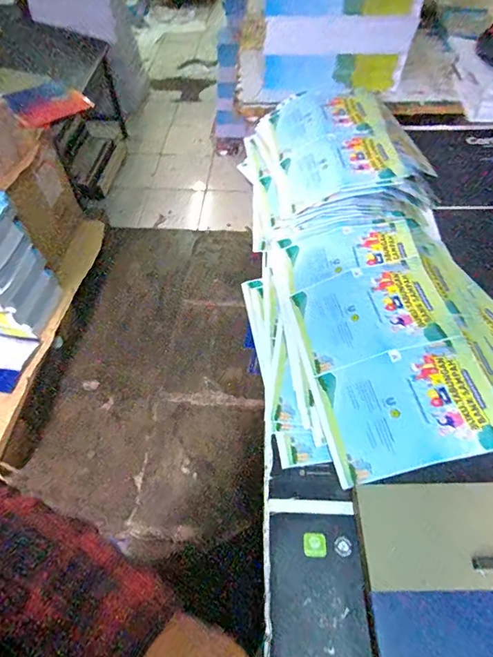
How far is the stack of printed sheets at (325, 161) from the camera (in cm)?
81.6
